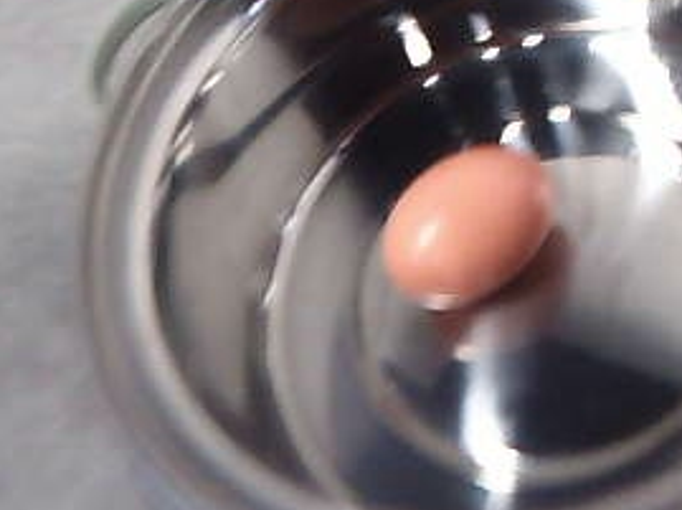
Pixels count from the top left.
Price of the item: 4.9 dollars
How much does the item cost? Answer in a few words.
4.9 dollars
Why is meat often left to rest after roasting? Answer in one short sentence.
Resting helps the meat keep its juices when it is cut.
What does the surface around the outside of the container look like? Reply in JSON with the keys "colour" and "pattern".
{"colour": "grey", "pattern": "plain"}
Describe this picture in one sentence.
A brown egg lies inside a shiny, round metal bowl or pot on a grey surface.
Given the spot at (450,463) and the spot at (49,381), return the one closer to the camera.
spot at (450,463)
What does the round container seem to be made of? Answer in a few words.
Shiny metal, perhaps stainless steel
